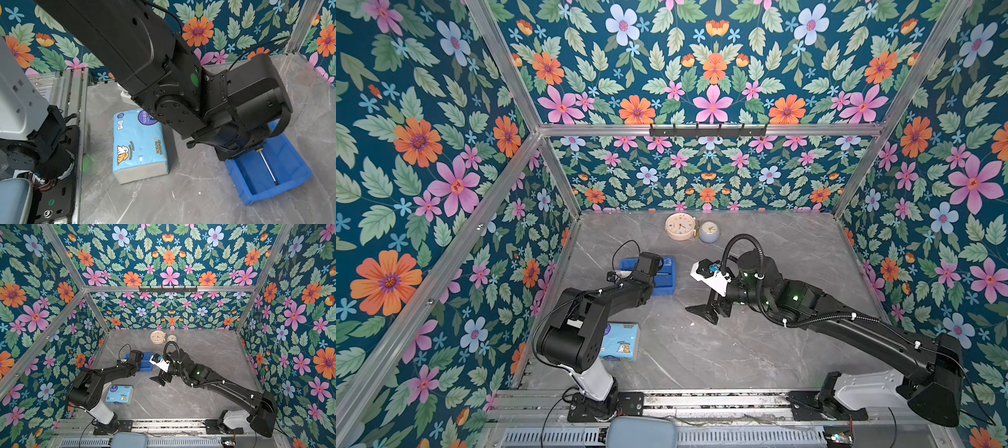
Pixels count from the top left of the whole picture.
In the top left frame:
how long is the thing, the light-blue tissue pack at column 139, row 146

14.1 cm.

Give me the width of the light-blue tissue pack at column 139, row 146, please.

9.6 cm.

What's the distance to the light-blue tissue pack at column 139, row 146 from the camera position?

36.9 cm.

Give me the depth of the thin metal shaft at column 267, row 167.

41.8 cm.

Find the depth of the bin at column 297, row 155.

36.2 cm.

